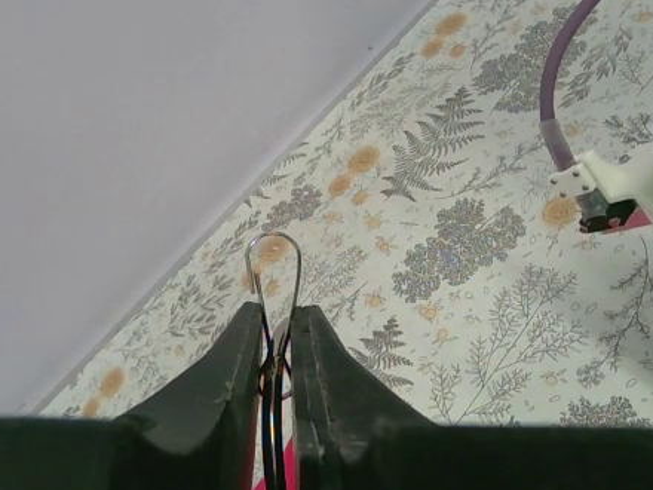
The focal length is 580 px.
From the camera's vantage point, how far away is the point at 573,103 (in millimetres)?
565

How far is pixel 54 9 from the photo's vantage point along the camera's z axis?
1.833 feet

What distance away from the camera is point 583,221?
33.2 cm

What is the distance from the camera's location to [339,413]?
7.9 centimetres

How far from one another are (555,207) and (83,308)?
572 millimetres

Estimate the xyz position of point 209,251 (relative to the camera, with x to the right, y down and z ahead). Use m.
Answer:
(-0.149, 0.009, 0.729)

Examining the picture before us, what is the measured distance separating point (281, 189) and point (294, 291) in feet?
0.55

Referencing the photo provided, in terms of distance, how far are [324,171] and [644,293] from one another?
1.226 ft

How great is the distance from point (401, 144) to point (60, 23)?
38.3 centimetres

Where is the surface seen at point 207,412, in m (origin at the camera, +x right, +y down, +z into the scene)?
(-0.016, 0.023, 0.078)

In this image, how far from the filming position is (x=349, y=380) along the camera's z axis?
0.307 ft

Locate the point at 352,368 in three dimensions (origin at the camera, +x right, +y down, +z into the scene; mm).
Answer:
(4, 21, 100)

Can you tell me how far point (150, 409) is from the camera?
0.260 feet

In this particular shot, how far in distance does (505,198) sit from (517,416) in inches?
8.07

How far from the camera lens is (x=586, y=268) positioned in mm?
471

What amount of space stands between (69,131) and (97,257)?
0.549 ft

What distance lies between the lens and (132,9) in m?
0.60

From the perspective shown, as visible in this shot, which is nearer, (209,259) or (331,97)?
(209,259)

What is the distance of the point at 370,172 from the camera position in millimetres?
657

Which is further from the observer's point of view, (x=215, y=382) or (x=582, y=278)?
(x=582, y=278)

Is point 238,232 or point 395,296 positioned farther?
point 238,232

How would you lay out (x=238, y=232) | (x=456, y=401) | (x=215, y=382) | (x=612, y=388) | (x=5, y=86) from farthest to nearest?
(x=238, y=232)
(x=5, y=86)
(x=456, y=401)
(x=612, y=388)
(x=215, y=382)

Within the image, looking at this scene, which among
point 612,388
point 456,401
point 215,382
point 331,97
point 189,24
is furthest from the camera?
point 331,97
